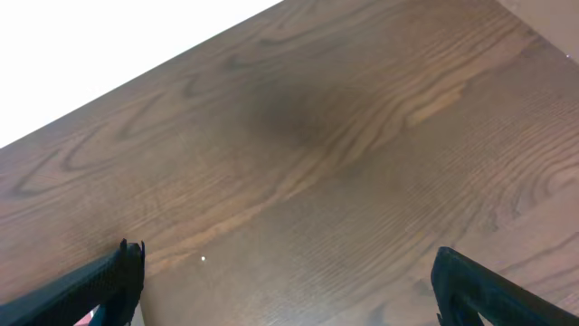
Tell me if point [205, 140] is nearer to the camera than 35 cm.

nope

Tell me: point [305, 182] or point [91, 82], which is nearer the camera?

point [305, 182]

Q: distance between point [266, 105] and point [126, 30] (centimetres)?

25.9 cm

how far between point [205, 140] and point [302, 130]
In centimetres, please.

15.9 cm

